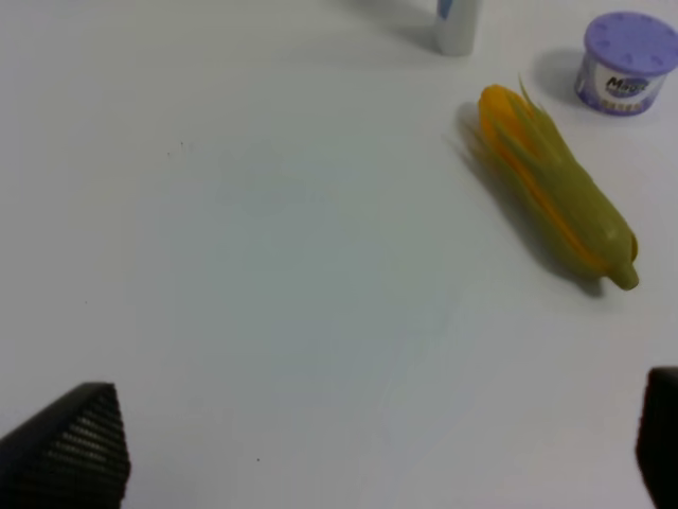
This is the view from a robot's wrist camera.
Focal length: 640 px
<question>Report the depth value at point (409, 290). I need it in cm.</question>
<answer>42.8</answer>
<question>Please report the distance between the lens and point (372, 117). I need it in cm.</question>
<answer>53.4</answer>
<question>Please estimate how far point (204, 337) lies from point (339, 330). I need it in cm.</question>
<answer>8.5</answer>
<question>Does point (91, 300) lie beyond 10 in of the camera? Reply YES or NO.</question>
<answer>YES.</answer>
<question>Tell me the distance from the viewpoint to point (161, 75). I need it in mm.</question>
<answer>564</answer>
